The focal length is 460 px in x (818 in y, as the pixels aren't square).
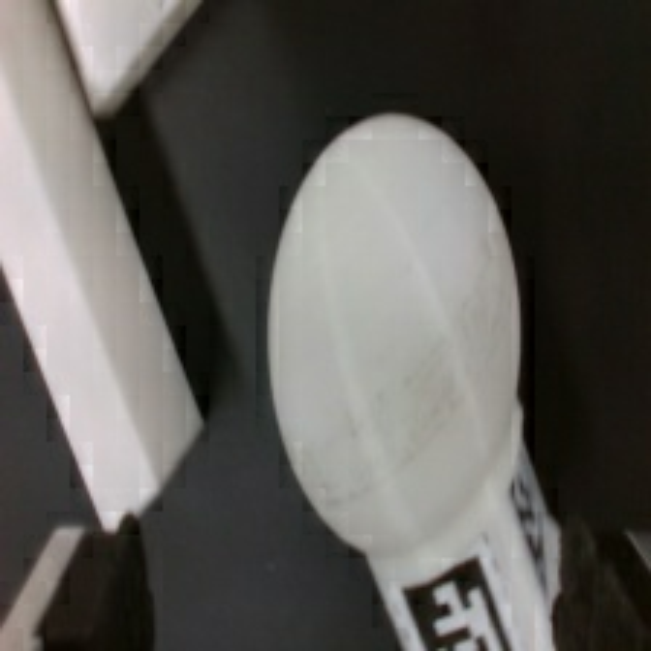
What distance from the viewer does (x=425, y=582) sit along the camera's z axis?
0.351 ft

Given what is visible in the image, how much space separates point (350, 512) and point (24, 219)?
0.102 metres

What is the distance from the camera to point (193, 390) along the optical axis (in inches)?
6.29

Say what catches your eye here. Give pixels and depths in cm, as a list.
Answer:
- bulb (393, 321): 8.6 cm

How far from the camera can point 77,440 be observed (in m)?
0.133

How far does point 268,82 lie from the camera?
14.2 cm

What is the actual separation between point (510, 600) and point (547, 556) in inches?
0.81

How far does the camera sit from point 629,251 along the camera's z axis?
0.130 metres

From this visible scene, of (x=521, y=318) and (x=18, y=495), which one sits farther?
(x=18, y=495)

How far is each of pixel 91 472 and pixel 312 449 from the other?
0.251ft

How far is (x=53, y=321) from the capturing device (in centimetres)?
13.0

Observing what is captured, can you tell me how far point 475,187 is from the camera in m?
0.095

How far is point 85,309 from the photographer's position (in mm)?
129

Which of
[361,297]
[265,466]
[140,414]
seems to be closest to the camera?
[361,297]

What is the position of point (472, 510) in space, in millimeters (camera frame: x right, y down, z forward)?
(30, 22, 96)

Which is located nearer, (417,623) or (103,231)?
(417,623)

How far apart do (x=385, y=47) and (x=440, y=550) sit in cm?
8.2

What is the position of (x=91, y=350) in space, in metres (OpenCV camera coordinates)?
(-0.067, 0.005, 0.129)
